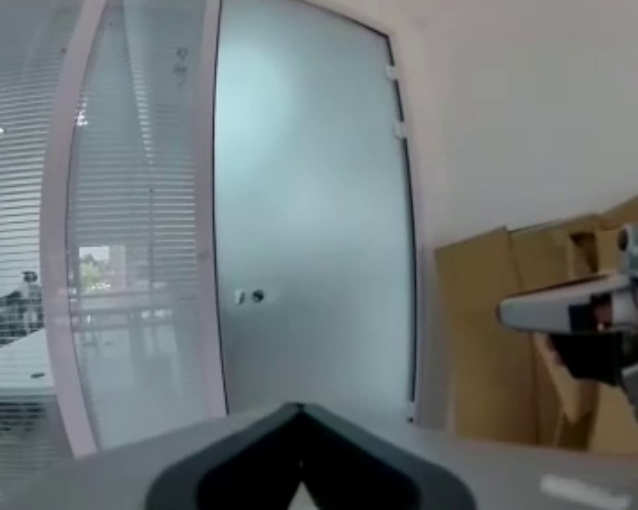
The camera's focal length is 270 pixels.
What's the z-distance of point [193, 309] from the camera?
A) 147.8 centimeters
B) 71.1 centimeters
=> B
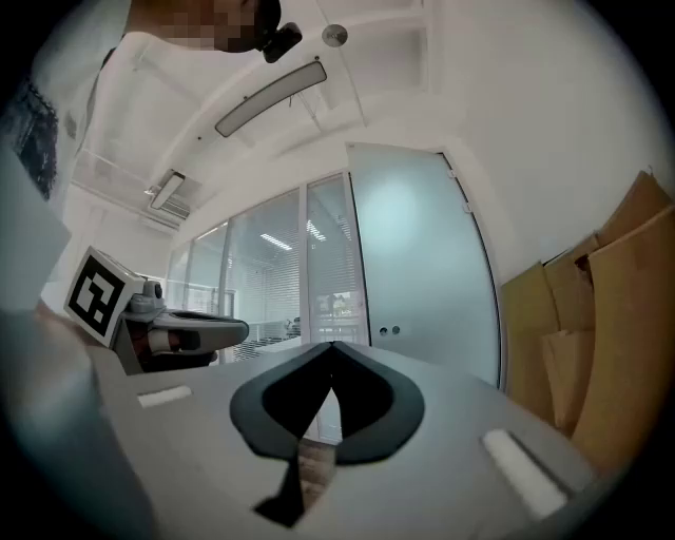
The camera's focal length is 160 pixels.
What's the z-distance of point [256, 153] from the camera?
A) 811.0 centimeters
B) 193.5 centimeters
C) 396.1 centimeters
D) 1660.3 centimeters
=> B
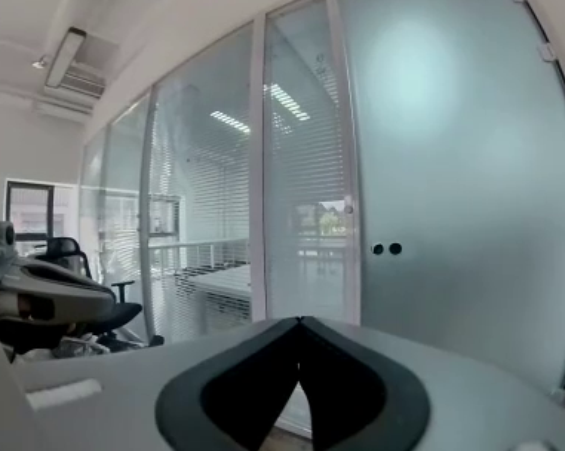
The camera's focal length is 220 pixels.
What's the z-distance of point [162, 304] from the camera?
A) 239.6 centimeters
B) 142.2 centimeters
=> B
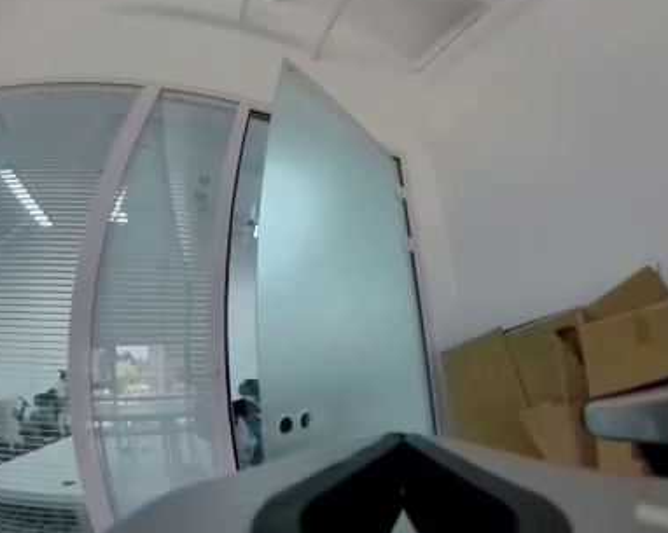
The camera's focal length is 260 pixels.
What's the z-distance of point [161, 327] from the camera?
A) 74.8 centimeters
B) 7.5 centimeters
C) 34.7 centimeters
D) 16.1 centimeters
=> A
